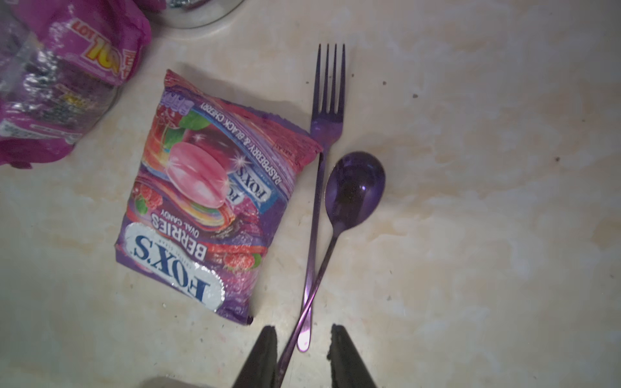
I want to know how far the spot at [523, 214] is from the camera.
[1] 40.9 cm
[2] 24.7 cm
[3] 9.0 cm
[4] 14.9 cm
4
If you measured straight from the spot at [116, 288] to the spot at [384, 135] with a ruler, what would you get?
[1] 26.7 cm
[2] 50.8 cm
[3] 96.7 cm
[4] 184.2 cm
1
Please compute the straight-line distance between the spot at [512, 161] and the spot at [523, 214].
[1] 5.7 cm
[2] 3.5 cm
2
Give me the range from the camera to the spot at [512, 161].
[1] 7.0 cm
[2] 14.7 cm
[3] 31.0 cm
2
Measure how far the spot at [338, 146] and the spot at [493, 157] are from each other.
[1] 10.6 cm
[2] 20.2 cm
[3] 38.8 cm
1
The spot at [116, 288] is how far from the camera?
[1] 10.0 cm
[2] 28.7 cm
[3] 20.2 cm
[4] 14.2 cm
3
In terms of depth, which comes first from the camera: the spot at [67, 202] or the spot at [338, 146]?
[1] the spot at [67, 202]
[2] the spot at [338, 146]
2
